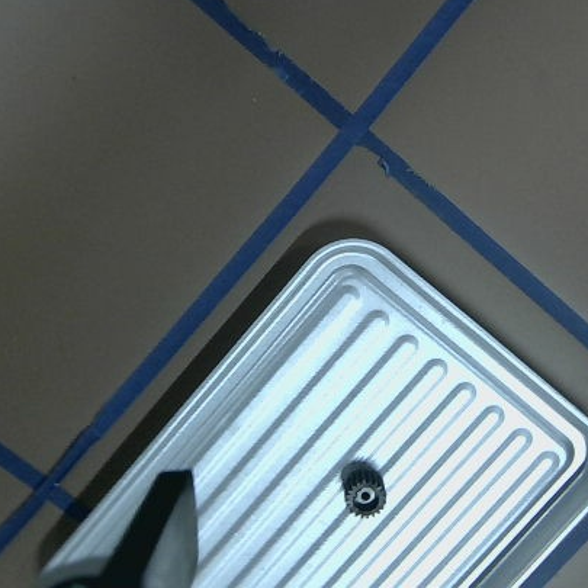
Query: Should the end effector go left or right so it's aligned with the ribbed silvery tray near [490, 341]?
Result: right
